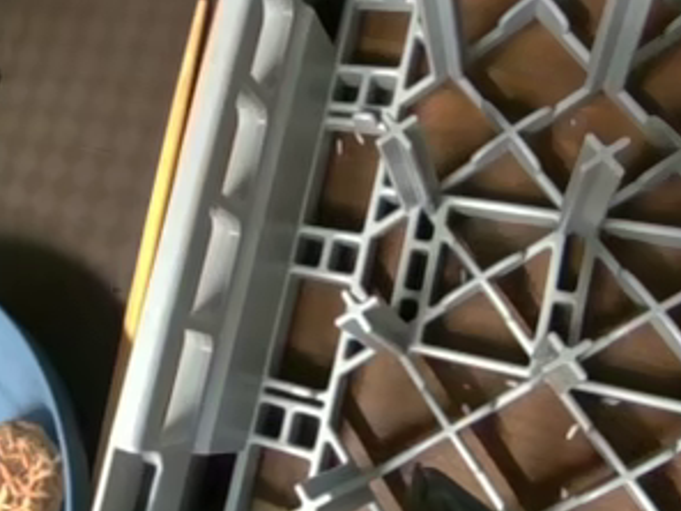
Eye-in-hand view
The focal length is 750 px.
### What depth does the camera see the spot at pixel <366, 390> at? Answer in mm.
~292 mm

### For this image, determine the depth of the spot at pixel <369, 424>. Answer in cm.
~29.0 cm

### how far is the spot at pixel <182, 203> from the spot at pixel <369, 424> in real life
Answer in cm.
~12.2 cm

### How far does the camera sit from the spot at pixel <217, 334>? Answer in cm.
~24.5 cm

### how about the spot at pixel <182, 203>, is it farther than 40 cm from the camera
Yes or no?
no

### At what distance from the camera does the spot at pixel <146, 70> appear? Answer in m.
~0.335 m

